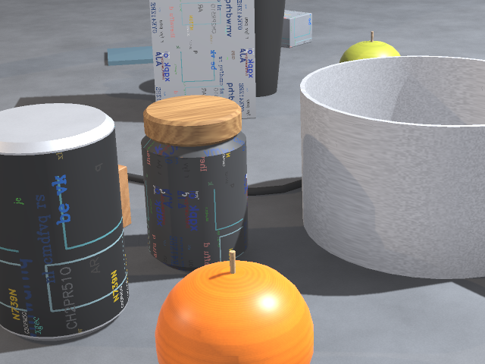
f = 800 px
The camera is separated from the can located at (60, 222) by 39.1 cm.
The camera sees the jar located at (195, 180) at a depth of 45.7 cm.
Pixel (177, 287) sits 35.2 cm from the camera.
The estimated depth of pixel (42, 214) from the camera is 38.7 cm.
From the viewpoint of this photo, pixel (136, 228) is 54.4 cm away.
